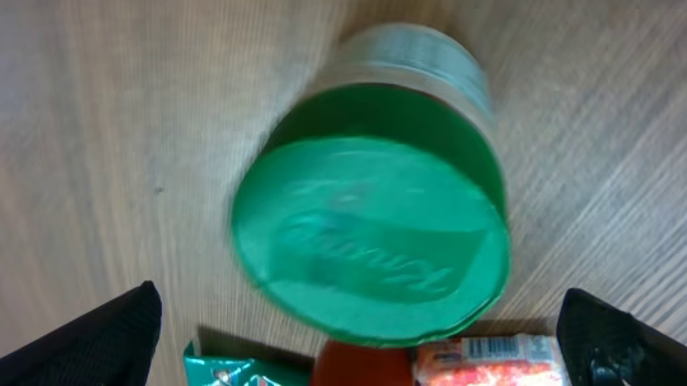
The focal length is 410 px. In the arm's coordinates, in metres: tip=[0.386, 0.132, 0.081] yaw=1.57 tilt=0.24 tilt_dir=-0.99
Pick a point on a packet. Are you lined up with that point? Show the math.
Packet: at (481, 361)
Going straight down, the gripper lands at: (359, 303)
Gap right in the picture ≈ 0.049 m
Gap up in the picture ≈ -0.124 m
Picture right, in the arm's axes = (cos(yaw), sin(yaw)) = (cos(1.57), sin(1.57)) = (0.001, 1.000)
Picture up, in the arm's axes = (-sin(yaw), cos(yaw)) = (-1.000, 0.001)
Move = gap right × picture right + gap up × picture up = 0.049 × (0.001, 1.000) + (-0.124) × (-1.000, 0.001) = (0.124, 0.049) m
New position = tip + move = (0.386, 0.132) + (0.124, 0.049) = (0.510, 0.181) m
Length of the move = √(0.124² + 0.049²) = 0.133 m
Lined up (within 0.02 m)? 0.133 ≥ 0.02, so no
